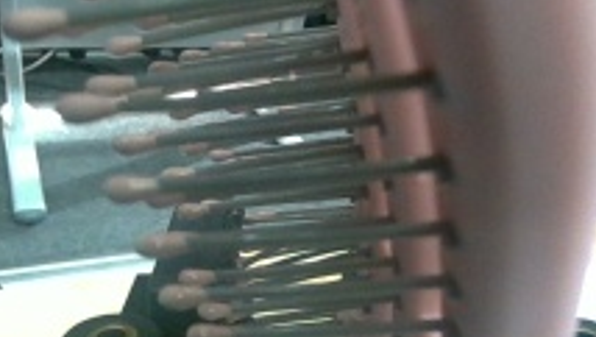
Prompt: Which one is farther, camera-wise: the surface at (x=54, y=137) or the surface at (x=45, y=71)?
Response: The surface at (x=45, y=71) is the farther one.

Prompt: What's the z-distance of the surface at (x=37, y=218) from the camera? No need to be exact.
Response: The surface at (x=37, y=218) sits about 4 feet away.

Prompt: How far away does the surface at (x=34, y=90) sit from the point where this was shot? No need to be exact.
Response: 6 feet.

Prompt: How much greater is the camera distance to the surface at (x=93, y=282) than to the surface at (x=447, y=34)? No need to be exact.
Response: Around 1 foot, I think.

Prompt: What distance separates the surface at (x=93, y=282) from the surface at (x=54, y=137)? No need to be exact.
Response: Roughly 4 feet in a straight line.

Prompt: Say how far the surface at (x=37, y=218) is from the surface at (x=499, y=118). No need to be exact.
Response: approx 5 feet

